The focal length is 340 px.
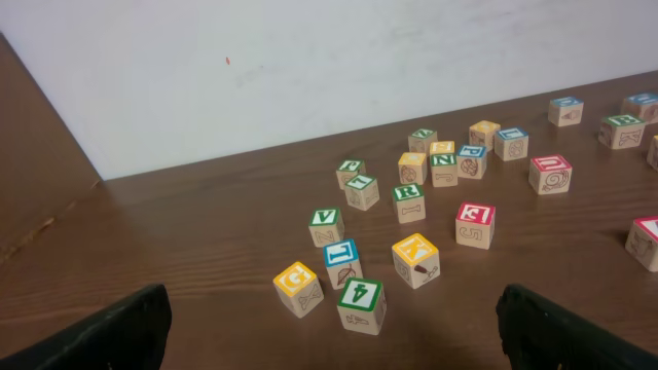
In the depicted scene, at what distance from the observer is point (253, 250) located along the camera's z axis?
386 millimetres

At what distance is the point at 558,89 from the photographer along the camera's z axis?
568 mm

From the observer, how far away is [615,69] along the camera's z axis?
0.55 m

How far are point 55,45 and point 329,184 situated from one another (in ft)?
1.73

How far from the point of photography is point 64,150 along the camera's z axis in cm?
62.3

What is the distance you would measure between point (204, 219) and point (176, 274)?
0.10 m

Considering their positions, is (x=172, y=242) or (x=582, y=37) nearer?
(x=172, y=242)

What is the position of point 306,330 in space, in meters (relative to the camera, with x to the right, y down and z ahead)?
(-0.021, 0.122, 0.280)

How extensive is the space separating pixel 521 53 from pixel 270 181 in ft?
1.50

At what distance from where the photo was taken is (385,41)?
1.768ft

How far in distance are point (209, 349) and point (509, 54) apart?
0.59 metres

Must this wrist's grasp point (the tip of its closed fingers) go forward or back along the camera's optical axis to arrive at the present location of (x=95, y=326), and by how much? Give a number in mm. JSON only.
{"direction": "back", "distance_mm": 26}

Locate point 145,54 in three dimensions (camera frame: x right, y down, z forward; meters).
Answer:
(-0.315, -0.220, 0.561)

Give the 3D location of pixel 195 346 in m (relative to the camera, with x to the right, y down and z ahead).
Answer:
(-0.119, 0.142, 0.290)

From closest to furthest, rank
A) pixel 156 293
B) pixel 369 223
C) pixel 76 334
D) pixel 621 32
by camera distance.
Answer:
pixel 76 334 < pixel 156 293 < pixel 369 223 < pixel 621 32

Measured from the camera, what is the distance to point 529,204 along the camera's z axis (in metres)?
0.35

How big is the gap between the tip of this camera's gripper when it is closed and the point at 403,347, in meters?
0.18

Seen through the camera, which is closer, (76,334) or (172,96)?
(76,334)

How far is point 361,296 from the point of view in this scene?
261 mm

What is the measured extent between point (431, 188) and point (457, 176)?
33mm

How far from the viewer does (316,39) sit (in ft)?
1.77

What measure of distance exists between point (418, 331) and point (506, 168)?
252 mm

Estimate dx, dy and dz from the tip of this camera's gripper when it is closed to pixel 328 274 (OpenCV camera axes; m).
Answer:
(-0.002, 0.054, 0.232)

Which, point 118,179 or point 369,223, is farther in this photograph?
point 118,179

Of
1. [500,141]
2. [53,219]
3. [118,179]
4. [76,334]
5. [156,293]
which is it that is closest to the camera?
[76,334]

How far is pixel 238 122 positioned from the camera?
2.027ft

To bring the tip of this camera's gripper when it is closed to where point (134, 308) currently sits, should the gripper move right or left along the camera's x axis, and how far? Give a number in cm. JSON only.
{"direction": "left", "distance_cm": 4.7}
